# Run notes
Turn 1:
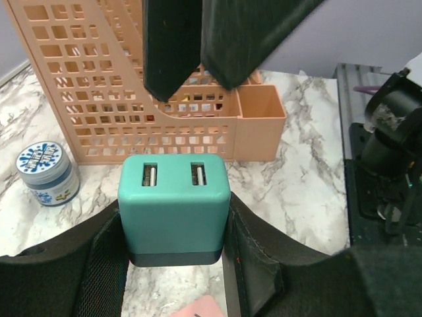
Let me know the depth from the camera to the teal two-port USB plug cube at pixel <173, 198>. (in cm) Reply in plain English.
9.6 centimetres or so.
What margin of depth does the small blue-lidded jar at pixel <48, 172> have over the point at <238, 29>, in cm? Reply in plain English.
Around 28.1 centimetres deeper.
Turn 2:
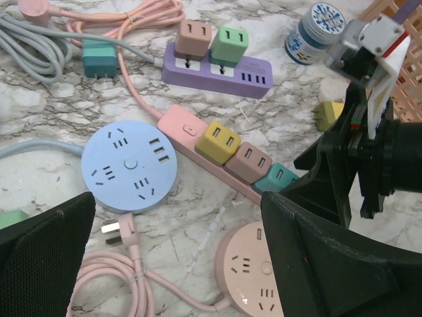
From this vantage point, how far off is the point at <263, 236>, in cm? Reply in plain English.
34.1 centimetres, roughly.
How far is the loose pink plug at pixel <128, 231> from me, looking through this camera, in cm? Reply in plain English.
Depth: 29.0 centimetres.
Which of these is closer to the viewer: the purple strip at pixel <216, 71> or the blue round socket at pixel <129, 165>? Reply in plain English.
The blue round socket is closer.
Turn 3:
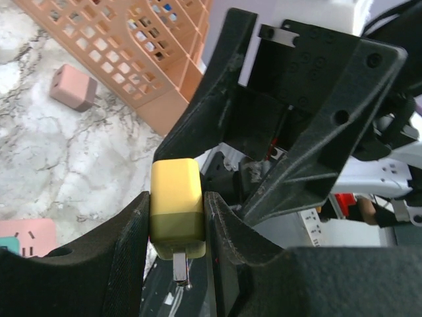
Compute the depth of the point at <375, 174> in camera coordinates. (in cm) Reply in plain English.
The depth is 46.4 centimetres.
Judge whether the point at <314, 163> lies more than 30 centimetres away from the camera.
No.
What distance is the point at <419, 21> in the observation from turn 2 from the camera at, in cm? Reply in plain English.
Depth: 40.1 centimetres.
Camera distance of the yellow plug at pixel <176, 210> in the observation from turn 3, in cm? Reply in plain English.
Somewhere near 13.4 centimetres.
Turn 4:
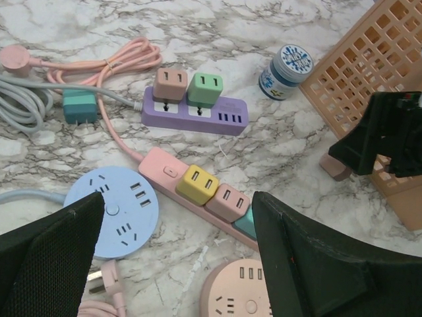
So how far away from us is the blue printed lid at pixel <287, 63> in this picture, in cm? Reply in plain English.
Around 46.2 centimetres.
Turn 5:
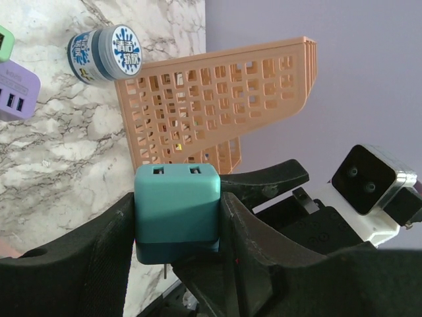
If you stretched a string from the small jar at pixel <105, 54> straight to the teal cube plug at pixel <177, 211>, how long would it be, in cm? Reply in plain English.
approx 27.0 centimetres
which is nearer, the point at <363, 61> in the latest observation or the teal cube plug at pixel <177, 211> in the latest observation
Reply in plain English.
Should be the teal cube plug at pixel <177, 211> in the latest observation.
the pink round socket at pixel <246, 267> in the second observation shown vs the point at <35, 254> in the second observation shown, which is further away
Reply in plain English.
I'd go with the pink round socket at pixel <246, 267> in the second observation shown.
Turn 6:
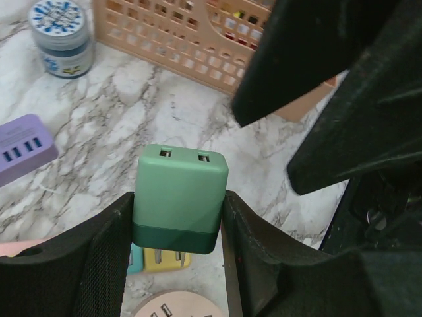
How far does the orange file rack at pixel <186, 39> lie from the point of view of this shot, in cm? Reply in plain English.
Roughly 35.9 centimetres from the viewpoint.
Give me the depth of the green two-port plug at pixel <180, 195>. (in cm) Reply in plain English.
Approximately 12.2 centimetres.
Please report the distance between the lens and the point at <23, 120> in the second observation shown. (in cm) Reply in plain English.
Somewhere near 32.5 centimetres.
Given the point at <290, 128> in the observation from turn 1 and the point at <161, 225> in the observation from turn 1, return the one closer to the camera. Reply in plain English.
The point at <161, 225> in the observation from turn 1 is closer to the camera.
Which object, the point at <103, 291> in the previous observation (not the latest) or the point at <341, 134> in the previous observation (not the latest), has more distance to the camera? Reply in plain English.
The point at <341, 134> in the previous observation (not the latest), I'd say.
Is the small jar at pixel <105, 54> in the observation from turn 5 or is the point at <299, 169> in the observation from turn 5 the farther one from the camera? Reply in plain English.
The more distant is the small jar at pixel <105, 54> in the observation from turn 5.
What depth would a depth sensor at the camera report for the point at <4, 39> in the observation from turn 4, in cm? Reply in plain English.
39.1 centimetres or so.
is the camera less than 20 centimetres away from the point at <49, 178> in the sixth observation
No.
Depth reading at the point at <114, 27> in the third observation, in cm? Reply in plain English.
It's roughly 33.2 centimetres from the lens.
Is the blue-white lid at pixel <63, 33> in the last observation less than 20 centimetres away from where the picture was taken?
No.
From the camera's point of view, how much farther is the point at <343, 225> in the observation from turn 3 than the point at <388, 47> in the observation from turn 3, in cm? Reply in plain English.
My estimate is 247.0 centimetres.
